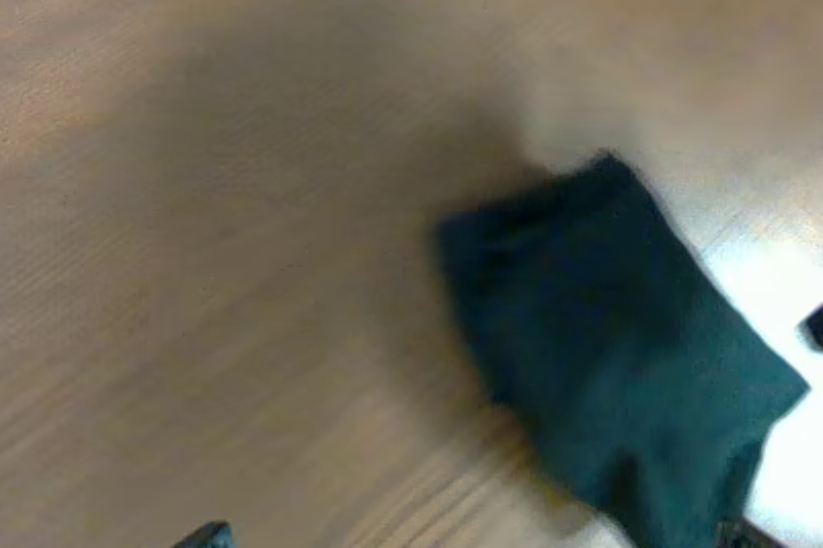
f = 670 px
<question>how long the cloth at [649, 390] is? Use meters. Format: JSON</question>
<answer>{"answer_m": 0.226}</answer>
<question>0.1 m wide hole, the cloth at [649, 390] pass or not
Format: JSON</question>
<answer>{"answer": false}</answer>
